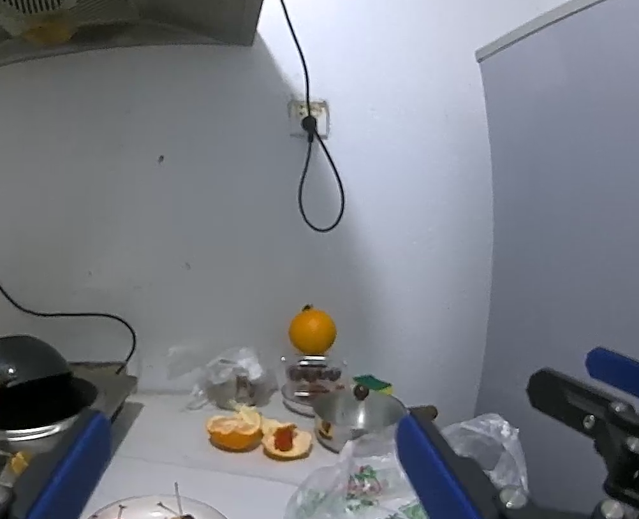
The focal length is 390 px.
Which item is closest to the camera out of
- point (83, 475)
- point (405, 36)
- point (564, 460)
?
point (83, 475)

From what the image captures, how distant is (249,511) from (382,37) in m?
1.101

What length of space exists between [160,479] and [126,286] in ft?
1.499

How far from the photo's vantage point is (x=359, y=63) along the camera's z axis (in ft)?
3.026

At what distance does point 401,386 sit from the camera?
987mm

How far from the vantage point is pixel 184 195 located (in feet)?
2.695

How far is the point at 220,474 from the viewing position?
51.9cm

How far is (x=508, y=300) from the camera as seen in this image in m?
0.737

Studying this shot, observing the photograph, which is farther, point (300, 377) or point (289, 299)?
point (289, 299)

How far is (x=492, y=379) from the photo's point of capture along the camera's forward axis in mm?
766

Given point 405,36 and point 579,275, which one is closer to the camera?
point 579,275

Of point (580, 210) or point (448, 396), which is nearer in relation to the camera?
point (580, 210)

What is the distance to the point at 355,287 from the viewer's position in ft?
3.075

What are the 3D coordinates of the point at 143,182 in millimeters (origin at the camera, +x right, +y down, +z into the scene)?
(-382, -181, 795)

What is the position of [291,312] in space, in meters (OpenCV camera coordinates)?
(-0.065, 0.121, 0.896)

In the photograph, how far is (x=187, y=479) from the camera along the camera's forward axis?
1.613 feet

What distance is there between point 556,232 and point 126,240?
870 millimetres

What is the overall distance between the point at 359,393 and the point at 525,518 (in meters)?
0.613

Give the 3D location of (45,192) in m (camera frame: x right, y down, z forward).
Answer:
(-0.614, -0.176, 0.729)

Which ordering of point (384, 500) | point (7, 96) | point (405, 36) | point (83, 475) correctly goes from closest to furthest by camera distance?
point (83, 475), point (384, 500), point (7, 96), point (405, 36)

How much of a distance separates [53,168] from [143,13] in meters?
0.422

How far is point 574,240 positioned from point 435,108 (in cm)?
56.6

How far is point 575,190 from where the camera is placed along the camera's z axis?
56.2cm
